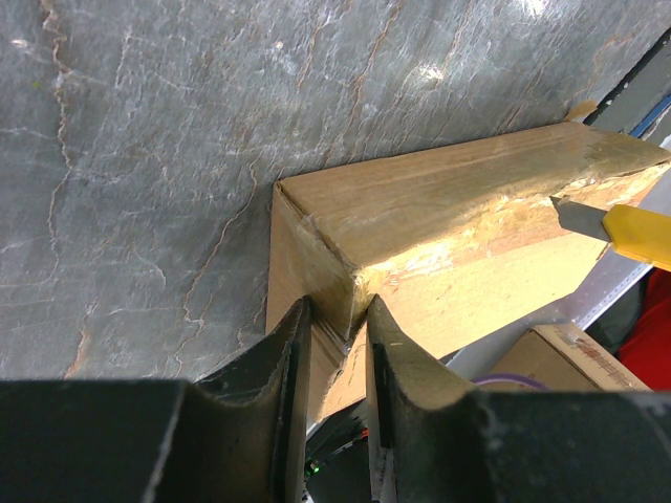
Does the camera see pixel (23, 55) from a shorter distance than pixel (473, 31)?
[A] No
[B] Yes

[B] Yes

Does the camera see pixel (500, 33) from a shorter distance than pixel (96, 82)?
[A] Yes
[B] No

[B] No

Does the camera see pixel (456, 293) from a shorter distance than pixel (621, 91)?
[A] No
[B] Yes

[B] Yes

